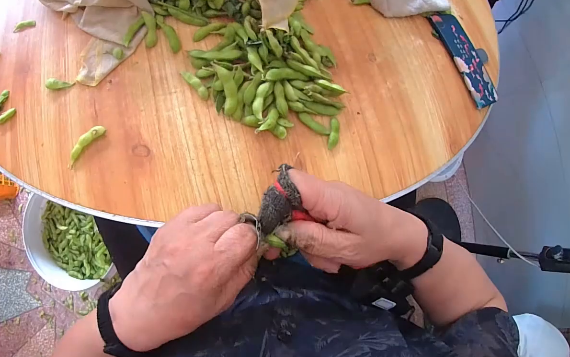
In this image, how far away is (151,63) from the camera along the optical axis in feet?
0.933

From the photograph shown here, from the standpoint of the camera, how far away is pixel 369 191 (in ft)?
1.060

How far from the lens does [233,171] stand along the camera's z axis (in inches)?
11.44

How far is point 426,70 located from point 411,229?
26.6cm

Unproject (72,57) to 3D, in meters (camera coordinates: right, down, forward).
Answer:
(-0.244, -0.156, 0.263)

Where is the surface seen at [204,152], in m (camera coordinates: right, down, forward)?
(-0.080, -0.027, 0.286)

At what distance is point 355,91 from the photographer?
13.17 inches

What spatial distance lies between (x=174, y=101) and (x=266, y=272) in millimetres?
235

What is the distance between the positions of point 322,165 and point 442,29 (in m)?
0.320

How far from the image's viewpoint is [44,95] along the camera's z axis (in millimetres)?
250

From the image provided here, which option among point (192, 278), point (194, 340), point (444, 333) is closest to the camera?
point (192, 278)

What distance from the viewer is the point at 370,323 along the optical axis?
9.09 inches

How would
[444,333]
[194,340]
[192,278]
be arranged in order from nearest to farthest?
1. [192,278]
2. [194,340]
3. [444,333]

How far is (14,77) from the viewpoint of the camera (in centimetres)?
24.0

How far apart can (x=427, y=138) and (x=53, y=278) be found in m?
0.887

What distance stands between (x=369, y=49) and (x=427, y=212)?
105.4 cm

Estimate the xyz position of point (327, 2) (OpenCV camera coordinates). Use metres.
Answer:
(0.067, -0.238, 0.345)

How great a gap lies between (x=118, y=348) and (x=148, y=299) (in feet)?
0.187

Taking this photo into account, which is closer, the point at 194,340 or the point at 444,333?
the point at 194,340

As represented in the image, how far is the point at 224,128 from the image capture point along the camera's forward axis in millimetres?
294

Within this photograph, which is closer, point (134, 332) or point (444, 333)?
point (134, 332)

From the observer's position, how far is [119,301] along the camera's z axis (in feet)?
0.617
